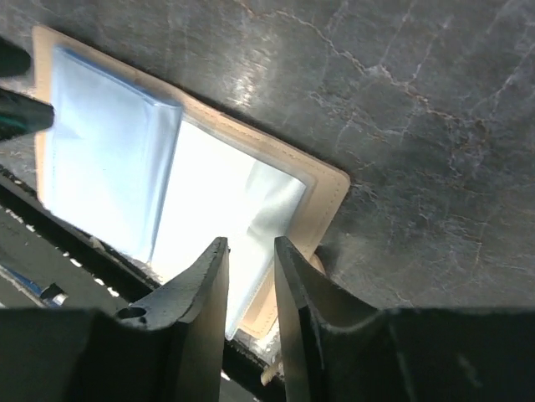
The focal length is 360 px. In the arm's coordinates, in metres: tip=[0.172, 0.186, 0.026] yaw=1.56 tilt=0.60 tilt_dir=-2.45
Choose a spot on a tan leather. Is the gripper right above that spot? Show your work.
Tan leather: at (326, 180)
Spot straight below the gripper: (266, 227)
Offset right in the image ≈ 0.025 m
Offset up in the image ≈ 0.026 m
Image right, in the arm's axes = (cos(yaw), sin(yaw)) = (cos(1.56), sin(1.56)) = (0.011, 1.000)
Image up, in the arm's axes = (-sin(yaw), cos(yaw)) = (-1.000, 0.011)
Move = offset right * image right + offset up * image up = 0.025 * (0.011, 1.000) + 0.026 * (-1.000, 0.011) = (-0.026, 0.025) m
Target = tip + move = (0.172, 0.186) + (-0.026, 0.025) = (0.146, 0.211) m
Length of the move = sqrt((-0.026)^2 + 0.025^2) = 0.036 m
Lined up (within 0.02 m)? 0.036 >= 0.02, so no
